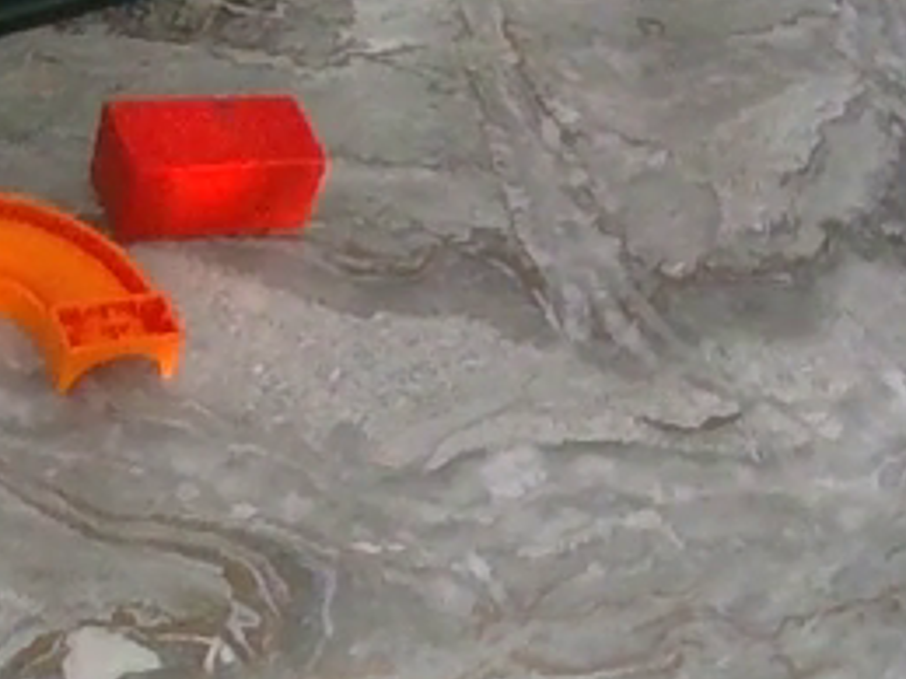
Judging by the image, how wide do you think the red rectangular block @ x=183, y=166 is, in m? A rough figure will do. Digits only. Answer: 0.04
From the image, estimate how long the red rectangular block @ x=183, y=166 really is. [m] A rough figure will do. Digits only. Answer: 0.07
